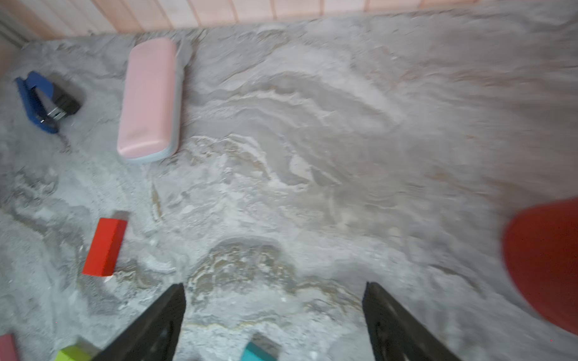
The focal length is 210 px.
What's the range from the camera to the surface at (259, 6)? Round it. Write numbers in words. thirty-three centimetres
hey which is further back, the surface at (214, 29) or the surface at (212, 184) the surface at (214, 29)
What's the depth of the surface at (364, 161) in this frame? Round it. Write numbers in words. twenty-three centimetres
What's the depth of the surface at (494, 38) in this frame? Round it. Write numbers in words. twenty-six centimetres
Tell me if the surface at (320, 322) is nearer to the camera than 10 centimetres. Answer yes or no. no
How far is the surface at (383, 347) from where the picture was taken? Round it. Write numbers in words. nine centimetres
